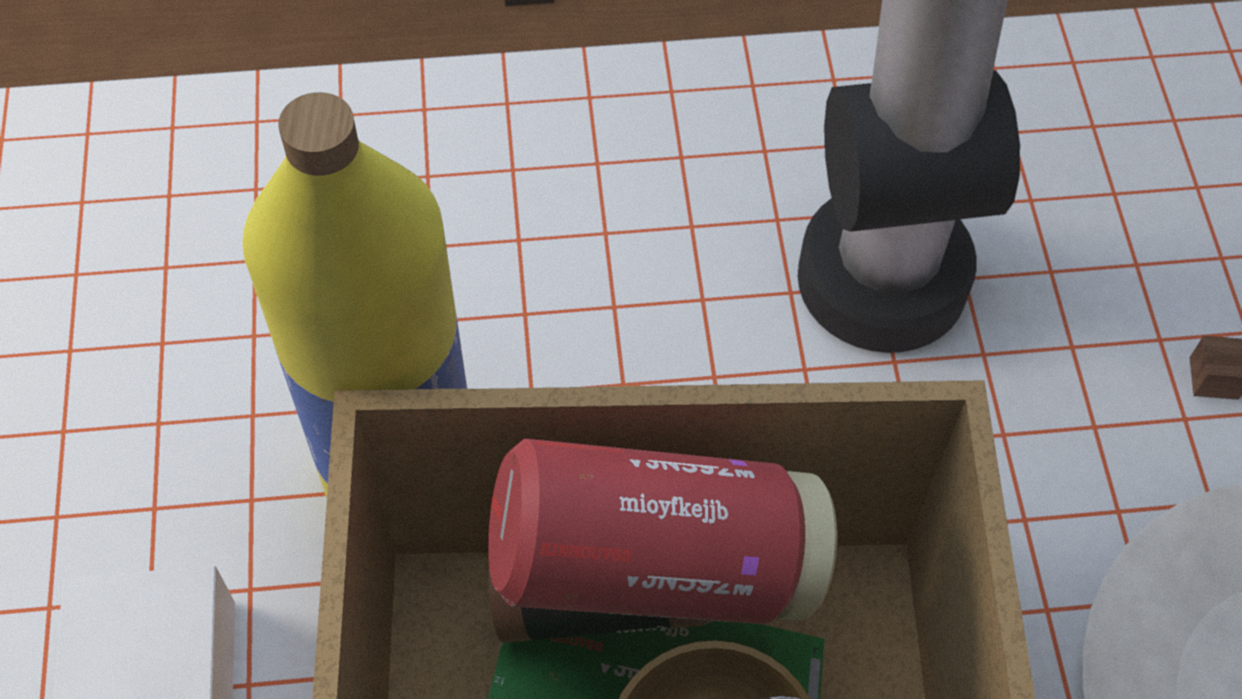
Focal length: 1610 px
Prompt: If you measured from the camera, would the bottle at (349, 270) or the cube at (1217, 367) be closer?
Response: The bottle is the nearer one.

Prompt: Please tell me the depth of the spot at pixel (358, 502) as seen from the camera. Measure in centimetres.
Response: Its depth is about 74.1 cm.

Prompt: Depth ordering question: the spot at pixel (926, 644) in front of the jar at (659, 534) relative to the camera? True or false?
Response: false

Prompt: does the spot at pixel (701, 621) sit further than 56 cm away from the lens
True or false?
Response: true

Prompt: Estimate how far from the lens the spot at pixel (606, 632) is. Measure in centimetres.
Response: Maybe 78.7 cm.

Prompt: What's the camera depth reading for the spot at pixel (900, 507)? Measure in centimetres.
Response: Somewhere near 84.3 cm.

